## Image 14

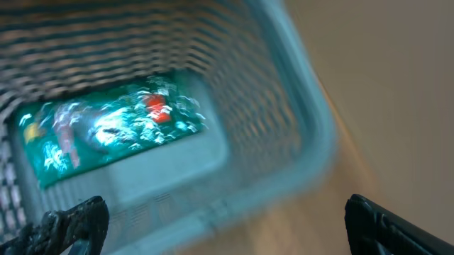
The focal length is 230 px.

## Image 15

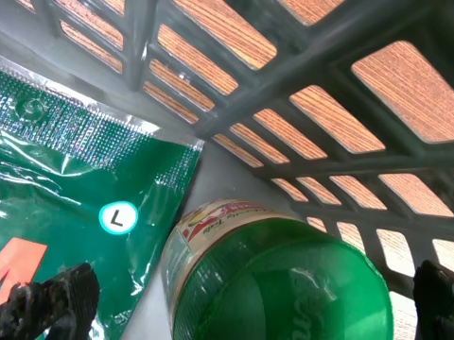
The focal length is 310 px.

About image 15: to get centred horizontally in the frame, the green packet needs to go right.
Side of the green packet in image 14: left.
